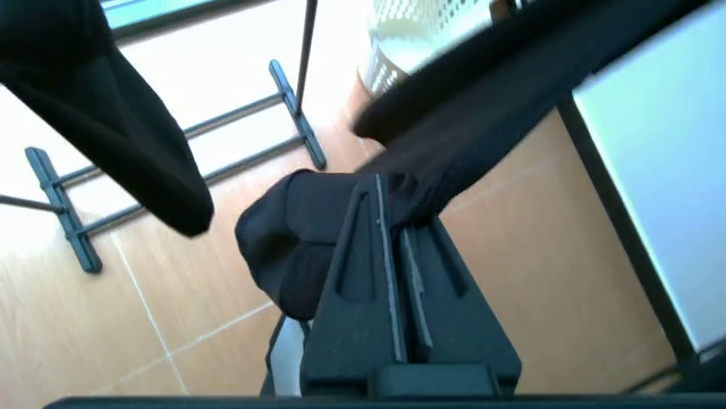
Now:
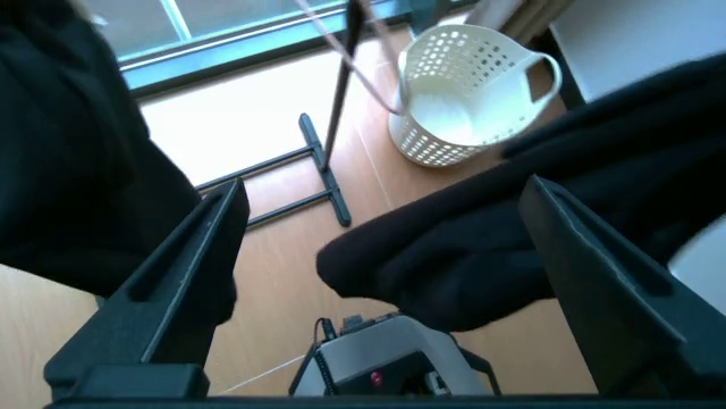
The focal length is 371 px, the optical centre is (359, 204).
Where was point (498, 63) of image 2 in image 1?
[463, 1]
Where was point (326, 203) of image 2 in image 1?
[300, 148]
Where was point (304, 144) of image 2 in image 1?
[275, 91]
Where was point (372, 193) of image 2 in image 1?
[346, 138]
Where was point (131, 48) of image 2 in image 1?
out of view
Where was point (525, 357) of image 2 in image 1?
[496, 285]
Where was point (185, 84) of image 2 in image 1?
[148, 31]
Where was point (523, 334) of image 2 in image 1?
[493, 265]
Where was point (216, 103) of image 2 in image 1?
[182, 51]
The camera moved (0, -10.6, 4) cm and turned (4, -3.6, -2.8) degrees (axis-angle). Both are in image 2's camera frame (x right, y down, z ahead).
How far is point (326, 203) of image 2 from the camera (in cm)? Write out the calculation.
Same point in image 1: (300, 148)
Lens distortion: small
Corrected for the turn = (300, 148) rotated by (-4, 3.6, 2.8) degrees = (326, 172)
Disparity in y = 172 − 203 = -31 px
Pixels from centre = 172 − 204 = -32 px
Depth = (focal length × move down − pixels from centre × move ahead) ÷ disparity = (371 × (-10.6) − (-32) × 4) ÷ (-31) = (-3932.6 − (-128)) ÷ (-31) = -3804.6 ÷ (-31) = 122.7 cm
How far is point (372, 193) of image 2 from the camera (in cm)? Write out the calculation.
Same point in image 1: (346, 138)
Lens distortion: small
Corrected for the turn = (346, 138) rotated by (-4, 3.6, 2.8) degrees = (372, 164)
Disparity in y = 164 − 193 = -29 px
Pixels from centre = 164 − 204 = -40 px
Depth = (focal length × move down − pixels from centre × move ahead) ÷ disparity = (371 × (-10.6) − (-40) × 4) ÷ (-29) = (-3932.6 − (-160)) ÷ (-29) = -3772.6 ÷ (-29) = 130.1 cm
